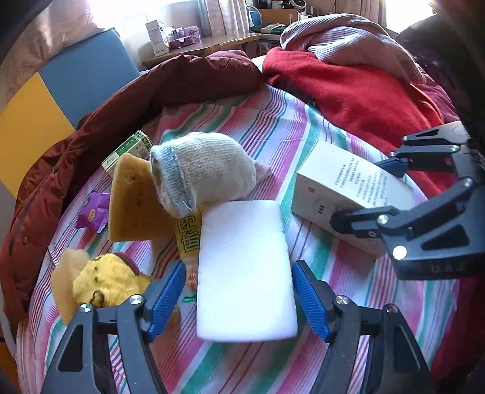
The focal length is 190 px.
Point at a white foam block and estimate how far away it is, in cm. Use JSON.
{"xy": [245, 273], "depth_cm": 10.6}
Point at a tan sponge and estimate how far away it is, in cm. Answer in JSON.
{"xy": [133, 203], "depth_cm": 12.5}
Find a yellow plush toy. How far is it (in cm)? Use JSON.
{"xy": [106, 282], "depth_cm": 8.7}
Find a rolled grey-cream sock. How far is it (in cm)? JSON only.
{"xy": [203, 173], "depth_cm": 11.7}
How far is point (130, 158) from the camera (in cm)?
12.4
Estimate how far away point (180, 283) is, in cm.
10.5
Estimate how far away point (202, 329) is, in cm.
9.0
